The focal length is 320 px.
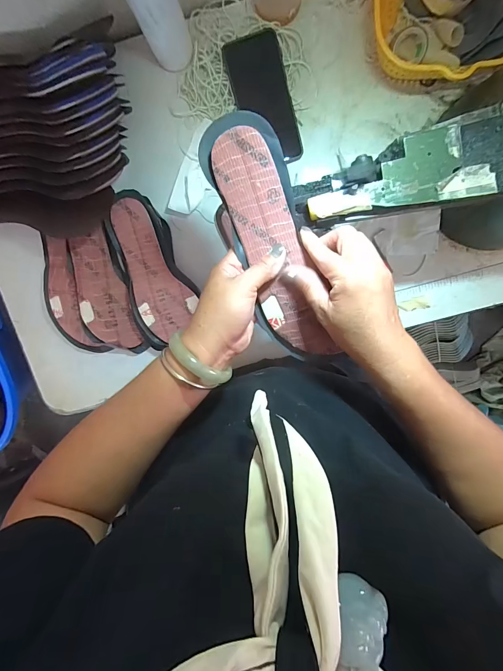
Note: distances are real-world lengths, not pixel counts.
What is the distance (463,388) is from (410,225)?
940mm

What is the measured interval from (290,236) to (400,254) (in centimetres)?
27.8

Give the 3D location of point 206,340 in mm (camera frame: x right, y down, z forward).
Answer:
(-41, 5, 289)

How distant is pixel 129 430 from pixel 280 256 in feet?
0.700

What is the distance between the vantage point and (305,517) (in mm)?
158

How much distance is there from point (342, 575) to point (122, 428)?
212 mm

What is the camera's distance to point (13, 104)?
0.438 meters

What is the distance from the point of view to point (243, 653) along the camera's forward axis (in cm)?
12.8

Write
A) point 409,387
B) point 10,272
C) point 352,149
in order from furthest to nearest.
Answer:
point 10,272 > point 352,149 > point 409,387

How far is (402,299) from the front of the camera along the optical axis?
0.526 metres

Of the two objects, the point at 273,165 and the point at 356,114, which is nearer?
the point at 273,165

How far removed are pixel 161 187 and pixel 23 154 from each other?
185 mm

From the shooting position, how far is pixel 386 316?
278mm

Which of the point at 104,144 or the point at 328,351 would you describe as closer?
the point at 328,351

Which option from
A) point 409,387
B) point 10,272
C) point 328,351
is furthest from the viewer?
point 10,272

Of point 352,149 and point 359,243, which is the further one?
point 352,149

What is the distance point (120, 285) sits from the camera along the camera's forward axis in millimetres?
514

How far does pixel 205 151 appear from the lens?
0.298 meters

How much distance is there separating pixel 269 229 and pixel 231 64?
1.006ft

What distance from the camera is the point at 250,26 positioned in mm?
453

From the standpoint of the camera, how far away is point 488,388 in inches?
47.38

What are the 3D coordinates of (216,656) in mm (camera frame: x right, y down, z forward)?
(-14, 126, 127)

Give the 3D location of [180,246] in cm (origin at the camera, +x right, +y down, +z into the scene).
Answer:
(-11.7, -14.8, 53.6)
